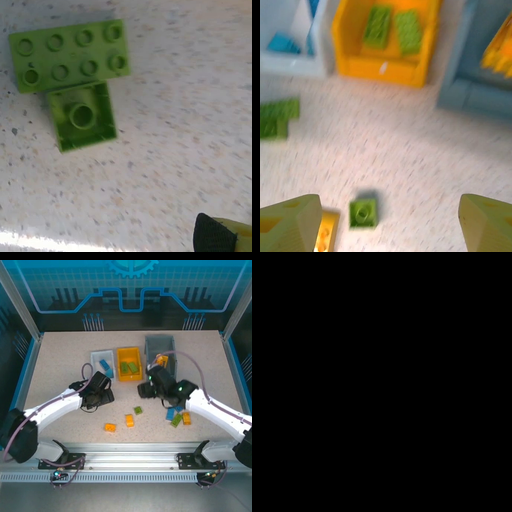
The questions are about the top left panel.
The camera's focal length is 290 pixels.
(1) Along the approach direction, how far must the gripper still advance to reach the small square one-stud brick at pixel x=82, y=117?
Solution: 6.9 cm
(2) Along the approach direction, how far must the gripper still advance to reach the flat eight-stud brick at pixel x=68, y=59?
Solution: 8.8 cm
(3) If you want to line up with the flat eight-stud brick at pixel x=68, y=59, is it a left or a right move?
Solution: left
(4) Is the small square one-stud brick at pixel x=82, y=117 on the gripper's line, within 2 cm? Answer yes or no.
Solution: yes
